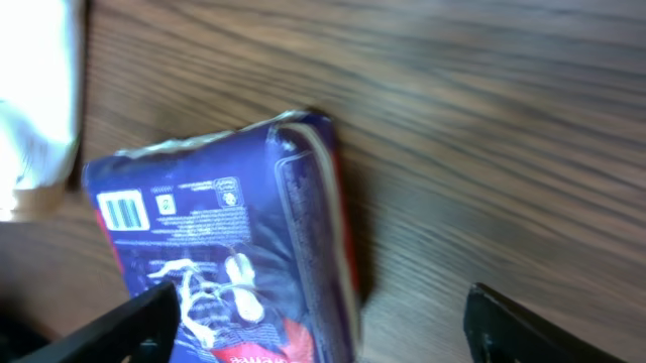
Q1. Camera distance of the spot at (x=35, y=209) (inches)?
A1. About 8.8 inches.

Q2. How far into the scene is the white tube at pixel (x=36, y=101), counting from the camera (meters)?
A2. It's 0.198 meters away.

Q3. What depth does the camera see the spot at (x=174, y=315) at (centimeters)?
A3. Somewhere near 9.3 centimeters.

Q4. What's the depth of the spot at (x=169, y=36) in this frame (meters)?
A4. Its depth is about 0.179 meters.

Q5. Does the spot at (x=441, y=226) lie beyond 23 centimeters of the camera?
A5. No.

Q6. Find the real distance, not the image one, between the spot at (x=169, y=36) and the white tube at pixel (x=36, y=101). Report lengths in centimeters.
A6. 9.6 centimeters or so.

